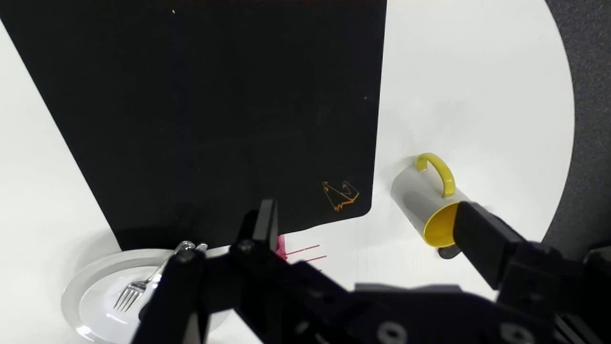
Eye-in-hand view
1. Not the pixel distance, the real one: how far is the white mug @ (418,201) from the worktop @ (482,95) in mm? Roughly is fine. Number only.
173
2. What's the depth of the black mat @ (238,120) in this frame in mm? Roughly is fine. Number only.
394
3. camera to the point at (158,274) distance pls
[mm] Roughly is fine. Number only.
463
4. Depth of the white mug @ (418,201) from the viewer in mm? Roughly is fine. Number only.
448
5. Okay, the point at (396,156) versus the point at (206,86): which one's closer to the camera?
point at (206,86)
